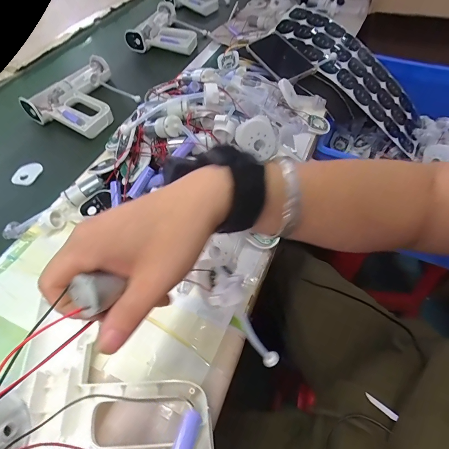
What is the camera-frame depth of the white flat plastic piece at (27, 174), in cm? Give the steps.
Edges: (37, 162), (16, 185)
Physical size parallel to the image plane ≈ 5.5 cm
Apparent size = √((37 − 16)² + (185 − 162)²) = 31 px
Focal length ≈ 290 px
Depth = focal length × physical size ÷ apparent size = 290 × 5.5 ÷ 31 = 51.5 cm
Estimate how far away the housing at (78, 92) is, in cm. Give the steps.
Edges: (33, 120), (106, 62)
Physical size parallel to the image plane ≈ 20.5 cm
Apparent size = √((106 − 33)² + (120 − 62)²) = 93 px
Depth = focal length × physical size ÷ apparent size = 290 × 20.5 ÷ 93 = 63.9 cm
